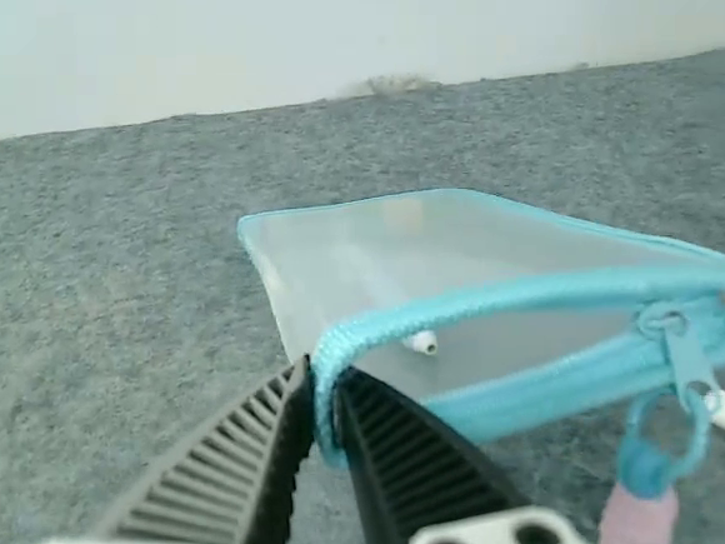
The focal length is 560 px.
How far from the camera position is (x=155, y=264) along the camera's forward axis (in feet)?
1.073

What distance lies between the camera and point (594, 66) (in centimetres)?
45.7

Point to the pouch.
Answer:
[476, 269]

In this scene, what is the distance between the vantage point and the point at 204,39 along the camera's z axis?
416 millimetres

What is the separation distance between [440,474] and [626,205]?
284 mm

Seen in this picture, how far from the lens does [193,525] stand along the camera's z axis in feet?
0.261

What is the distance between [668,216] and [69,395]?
323mm

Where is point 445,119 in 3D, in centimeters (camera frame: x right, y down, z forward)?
(6.1, -11.3, 41.6)

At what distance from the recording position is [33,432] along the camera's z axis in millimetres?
251

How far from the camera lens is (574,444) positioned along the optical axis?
22.1cm

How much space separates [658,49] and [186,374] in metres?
0.436

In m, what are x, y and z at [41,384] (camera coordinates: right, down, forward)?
(-0.151, 0.053, 0.270)

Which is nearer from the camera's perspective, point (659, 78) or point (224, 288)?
point (224, 288)

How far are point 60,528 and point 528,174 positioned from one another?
1.004ft

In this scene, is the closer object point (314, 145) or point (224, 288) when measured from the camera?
point (224, 288)

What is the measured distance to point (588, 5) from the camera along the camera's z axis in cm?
42.6

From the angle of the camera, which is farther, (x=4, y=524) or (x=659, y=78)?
(x=659, y=78)

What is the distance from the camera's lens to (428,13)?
0.420 m
